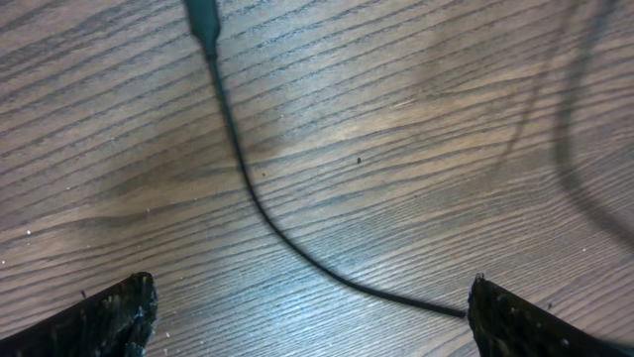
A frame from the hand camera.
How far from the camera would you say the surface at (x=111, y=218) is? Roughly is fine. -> 162 mm.
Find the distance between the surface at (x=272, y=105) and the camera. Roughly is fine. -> 166 mm.
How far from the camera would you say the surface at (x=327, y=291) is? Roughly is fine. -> 197 mm.
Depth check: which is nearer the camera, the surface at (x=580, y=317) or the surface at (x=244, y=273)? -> The surface at (x=244, y=273).
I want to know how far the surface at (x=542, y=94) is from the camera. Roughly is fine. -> 197 mm.
